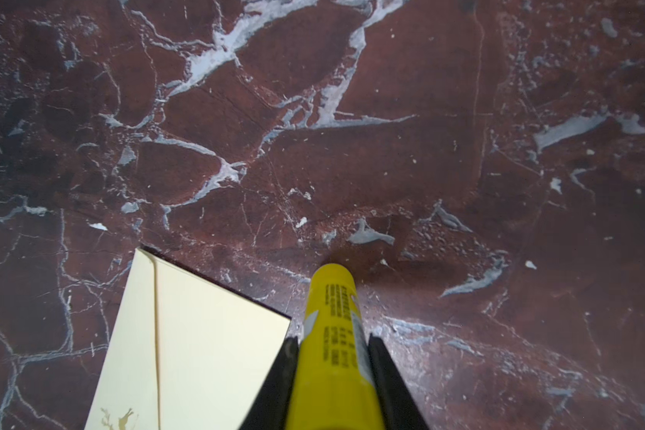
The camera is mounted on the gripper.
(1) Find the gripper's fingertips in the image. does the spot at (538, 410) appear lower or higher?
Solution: Lower.
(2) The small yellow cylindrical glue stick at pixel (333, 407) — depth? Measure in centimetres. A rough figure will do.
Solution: Roughly 6 cm.
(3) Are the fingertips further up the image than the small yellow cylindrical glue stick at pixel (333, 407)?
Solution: Yes.
